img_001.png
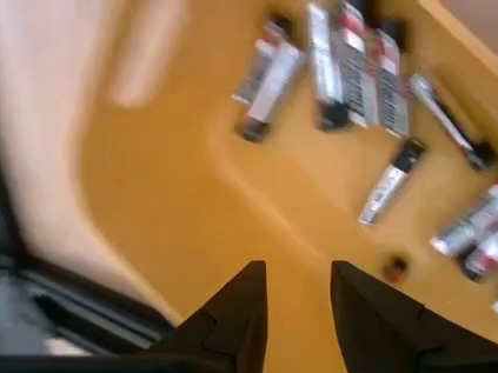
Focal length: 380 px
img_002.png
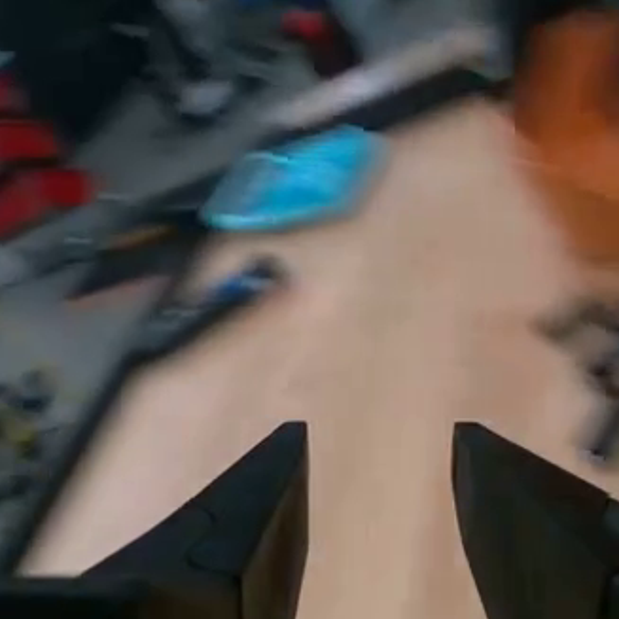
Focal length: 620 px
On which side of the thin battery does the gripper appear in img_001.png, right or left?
left
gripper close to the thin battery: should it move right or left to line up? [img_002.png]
left
